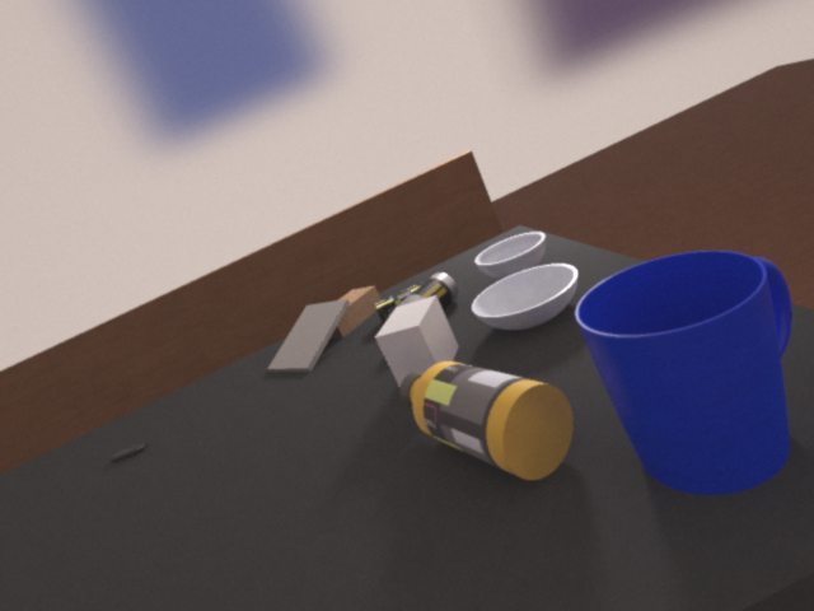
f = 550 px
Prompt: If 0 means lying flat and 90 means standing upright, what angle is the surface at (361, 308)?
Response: 90 degrees.

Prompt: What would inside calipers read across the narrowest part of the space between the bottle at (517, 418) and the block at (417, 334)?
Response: 4.6 cm.

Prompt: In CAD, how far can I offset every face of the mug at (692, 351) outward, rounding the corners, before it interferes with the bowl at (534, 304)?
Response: 17.1 cm.

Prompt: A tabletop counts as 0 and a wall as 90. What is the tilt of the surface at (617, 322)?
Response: 87 degrees.

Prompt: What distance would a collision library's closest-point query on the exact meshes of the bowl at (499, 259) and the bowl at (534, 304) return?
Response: 3.6 cm.

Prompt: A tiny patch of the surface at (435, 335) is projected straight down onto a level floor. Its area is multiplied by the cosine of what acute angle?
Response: 90 degrees.

